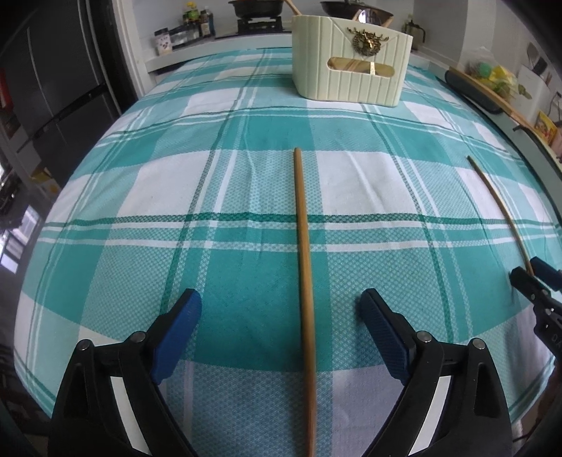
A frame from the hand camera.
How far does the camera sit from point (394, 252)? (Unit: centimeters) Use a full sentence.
Point (394, 252) appears at a camera distance of 13 cm.
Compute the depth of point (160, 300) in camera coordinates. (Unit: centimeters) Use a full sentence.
The camera sees point (160, 300) at a depth of 11 cm.
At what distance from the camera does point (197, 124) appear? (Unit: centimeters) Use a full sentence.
Point (197, 124) lies at roughly 22 cm from the camera.
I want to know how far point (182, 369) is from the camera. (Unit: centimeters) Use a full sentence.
From the viewpoint of this photo, point (182, 369) is 9 cm away.
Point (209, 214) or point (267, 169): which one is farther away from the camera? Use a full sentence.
For point (209, 214) versus point (267, 169), the deeper object is point (267, 169).
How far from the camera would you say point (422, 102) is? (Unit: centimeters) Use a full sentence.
In camera coordinates, point (422, 102) has a depth of 28 cm.
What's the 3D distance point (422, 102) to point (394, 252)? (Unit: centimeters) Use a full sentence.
Taking depth into account, point (422, 102) and point (394, 252) are 35 cm apart.
